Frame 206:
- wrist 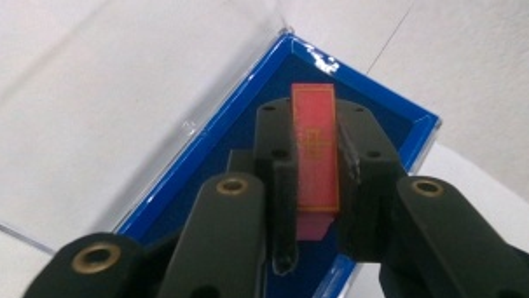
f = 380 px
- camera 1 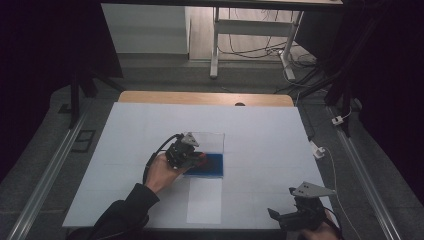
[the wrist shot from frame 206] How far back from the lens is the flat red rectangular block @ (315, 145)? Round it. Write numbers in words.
ten centimetres
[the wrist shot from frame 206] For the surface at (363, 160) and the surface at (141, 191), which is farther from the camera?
the surface at (141, 191)
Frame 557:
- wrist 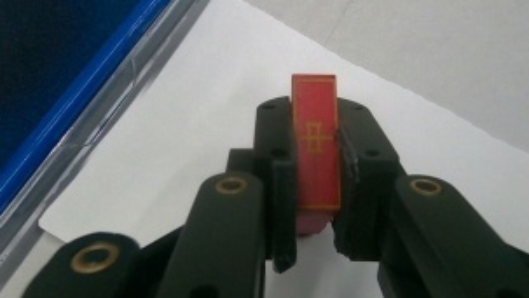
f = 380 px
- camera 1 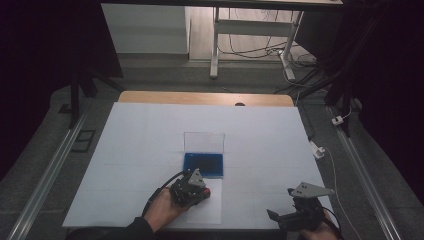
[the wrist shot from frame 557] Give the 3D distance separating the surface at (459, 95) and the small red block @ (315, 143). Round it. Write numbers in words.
seven centimetres
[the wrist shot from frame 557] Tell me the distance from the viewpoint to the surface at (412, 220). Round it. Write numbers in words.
seven centimetres
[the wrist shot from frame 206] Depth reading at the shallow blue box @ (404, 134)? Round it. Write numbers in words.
sixteen centimetres
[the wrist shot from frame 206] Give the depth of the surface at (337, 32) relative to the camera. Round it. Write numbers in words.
twenty-one centimetres
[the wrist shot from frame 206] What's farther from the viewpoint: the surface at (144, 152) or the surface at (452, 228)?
the surface at (144, 152)
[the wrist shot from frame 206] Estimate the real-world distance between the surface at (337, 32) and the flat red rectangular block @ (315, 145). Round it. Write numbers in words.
twelve centimetres
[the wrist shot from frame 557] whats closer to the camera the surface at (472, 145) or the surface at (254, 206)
the surface at (254, 206)
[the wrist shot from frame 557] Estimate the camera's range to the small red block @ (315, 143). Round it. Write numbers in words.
ten centimetres
